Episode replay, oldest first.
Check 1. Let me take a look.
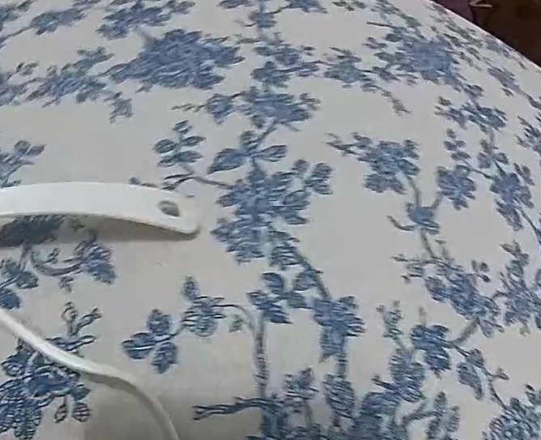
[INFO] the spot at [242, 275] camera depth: 17 centimeters
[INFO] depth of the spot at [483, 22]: 79 centimeters
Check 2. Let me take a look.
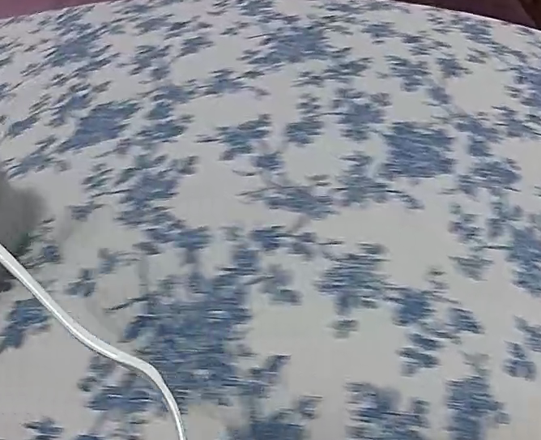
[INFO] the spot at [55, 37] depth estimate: 52 centimeters
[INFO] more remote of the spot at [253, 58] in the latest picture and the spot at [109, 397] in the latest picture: The spot at [253, 58] in the latest picture
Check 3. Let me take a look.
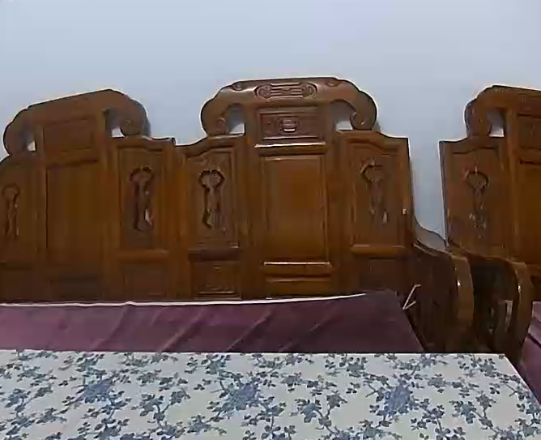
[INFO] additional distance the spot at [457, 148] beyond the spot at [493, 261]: 49 centimeters
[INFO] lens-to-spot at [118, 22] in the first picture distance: 26 centimeters
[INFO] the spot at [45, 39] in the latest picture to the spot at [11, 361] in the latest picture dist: 121 centimeters
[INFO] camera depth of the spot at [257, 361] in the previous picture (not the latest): 22 centimeters
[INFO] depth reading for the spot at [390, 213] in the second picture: 29 centimeters
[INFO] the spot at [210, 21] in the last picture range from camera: 151 centimeters
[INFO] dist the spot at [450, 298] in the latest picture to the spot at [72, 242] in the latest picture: 117 centimeters
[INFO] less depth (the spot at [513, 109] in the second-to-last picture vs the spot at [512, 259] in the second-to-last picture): The spot at [512, 259] in the second-to-last picture
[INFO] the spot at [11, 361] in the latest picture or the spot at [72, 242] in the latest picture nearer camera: The spot at [11, 361] in the latest picture
